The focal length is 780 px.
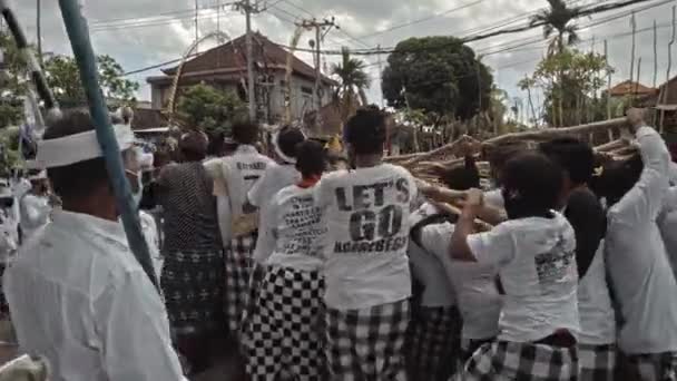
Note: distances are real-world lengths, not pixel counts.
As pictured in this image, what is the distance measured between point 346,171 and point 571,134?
1.28 m

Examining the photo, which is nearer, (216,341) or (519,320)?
(519,320)

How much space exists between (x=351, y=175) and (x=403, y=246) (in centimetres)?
45

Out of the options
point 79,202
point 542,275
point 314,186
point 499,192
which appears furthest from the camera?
point 314,186

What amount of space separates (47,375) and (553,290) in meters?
1.99

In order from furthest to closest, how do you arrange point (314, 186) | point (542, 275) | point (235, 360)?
point (235, 360)
point (314, 186)
point (542, 275)

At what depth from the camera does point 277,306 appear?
4.50 m

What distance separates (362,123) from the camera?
391 centimetres

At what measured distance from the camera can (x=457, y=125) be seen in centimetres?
1557

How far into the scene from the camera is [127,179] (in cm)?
207

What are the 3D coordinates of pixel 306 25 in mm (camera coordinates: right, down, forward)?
(-1265, -6589, 31234)

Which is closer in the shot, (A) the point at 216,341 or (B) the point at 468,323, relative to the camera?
(B) the point at 468,323

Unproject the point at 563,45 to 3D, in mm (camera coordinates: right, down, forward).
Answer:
(8500, -5478, 29547)

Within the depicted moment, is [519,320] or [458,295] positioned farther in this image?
[458,295]

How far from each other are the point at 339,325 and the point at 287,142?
1387mm

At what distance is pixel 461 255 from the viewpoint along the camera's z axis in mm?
3199

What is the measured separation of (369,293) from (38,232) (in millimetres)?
2071

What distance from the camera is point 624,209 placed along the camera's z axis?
3459 mm

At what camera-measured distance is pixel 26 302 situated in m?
2.01

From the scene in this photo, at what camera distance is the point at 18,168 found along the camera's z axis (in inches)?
199

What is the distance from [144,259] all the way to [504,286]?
5.21 ft

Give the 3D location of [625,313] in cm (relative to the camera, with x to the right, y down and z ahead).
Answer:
(132, 56, 360)

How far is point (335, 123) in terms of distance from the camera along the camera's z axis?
16.1m
